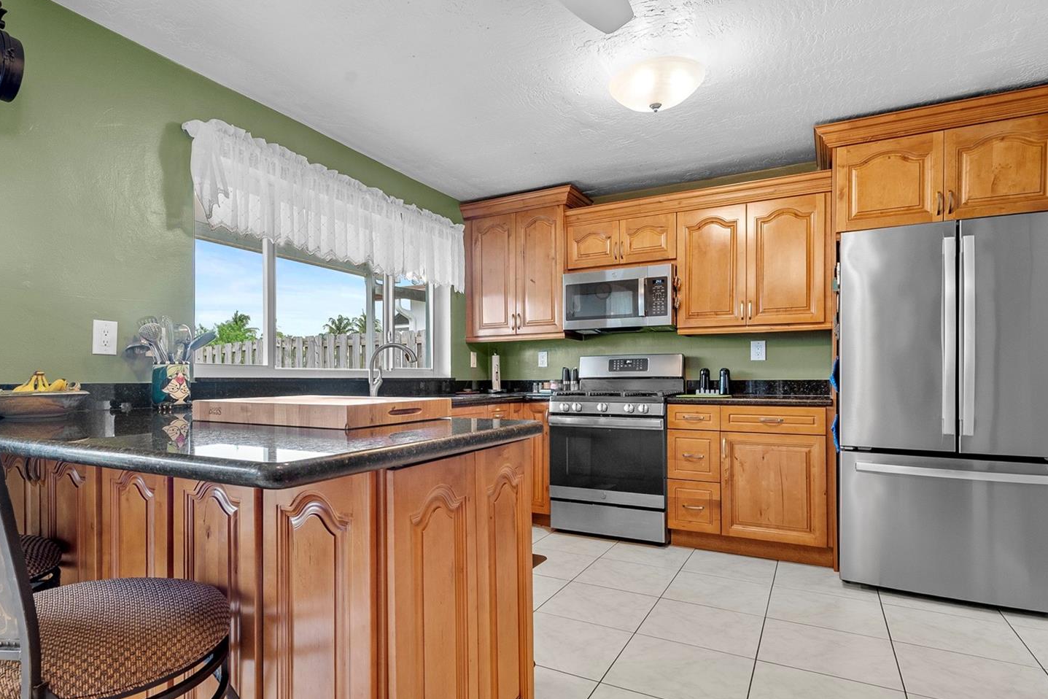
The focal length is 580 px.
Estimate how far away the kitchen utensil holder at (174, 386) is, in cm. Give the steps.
Edge pixels: (171, 363), (171, 406)
True span ≈ 17.4 cm
Apparent span = 406 − 363 = 43 px
Depth = focal length × true span ÷ apparent span = 580 × 17.4 ÷ 43 = 234.7 cm
